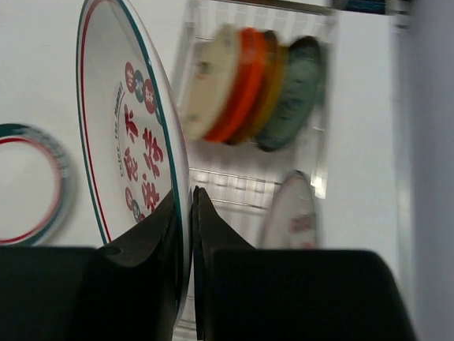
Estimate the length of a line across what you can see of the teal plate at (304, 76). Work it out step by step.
Real size ≈ 13.7 cm
Edge pixels: (274, 150), (316, 40)
Apparent size = sqrt((316 - 274)^2 + (150 - 40)^2) = 118 px
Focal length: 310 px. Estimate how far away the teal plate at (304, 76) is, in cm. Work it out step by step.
Depth = focal length * real size / apparent size = 310 * 13.7 / 118 = 36.0 cm
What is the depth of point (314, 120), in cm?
48.5
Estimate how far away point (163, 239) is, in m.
0.084
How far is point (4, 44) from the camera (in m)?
0.528
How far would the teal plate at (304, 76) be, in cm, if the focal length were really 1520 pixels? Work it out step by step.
Depth = focal length * real size / apparent size = 1520 * 13.7 / 118 = 176.5 cm
